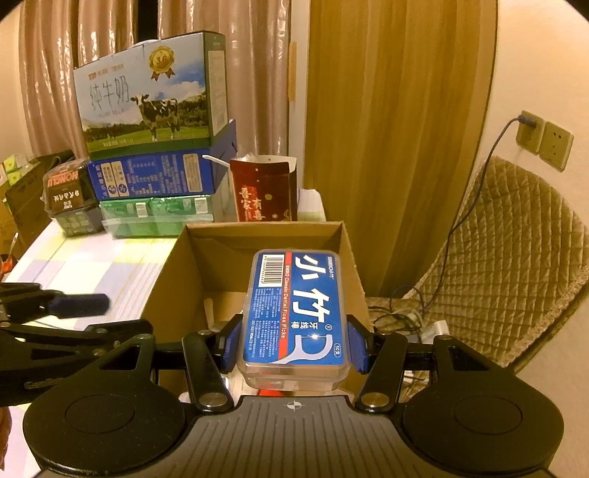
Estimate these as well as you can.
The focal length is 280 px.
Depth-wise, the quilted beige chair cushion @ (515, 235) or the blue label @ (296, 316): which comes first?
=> the blue label
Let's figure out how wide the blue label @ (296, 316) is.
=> roughly 4.4 centimeters
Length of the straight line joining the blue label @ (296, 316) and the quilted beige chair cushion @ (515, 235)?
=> roughly 54.3 centimeters
